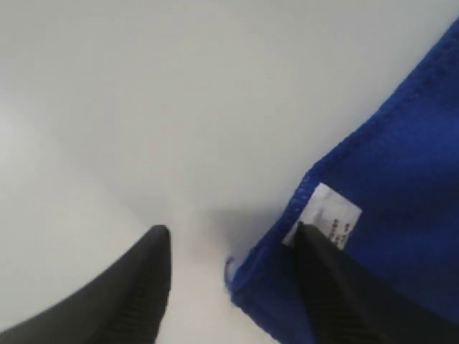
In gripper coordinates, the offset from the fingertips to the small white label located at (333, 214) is 3.7 centimetres right, 0.6 centimetres up and 1.3 centimetres forward.
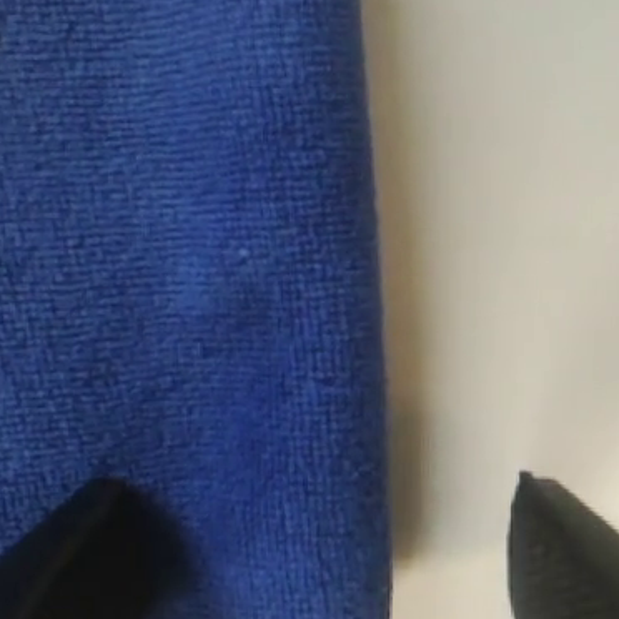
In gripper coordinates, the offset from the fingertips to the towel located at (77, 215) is 3.5 centimetres left, 4.4 centimetres up and 1.5 centimetres forward.
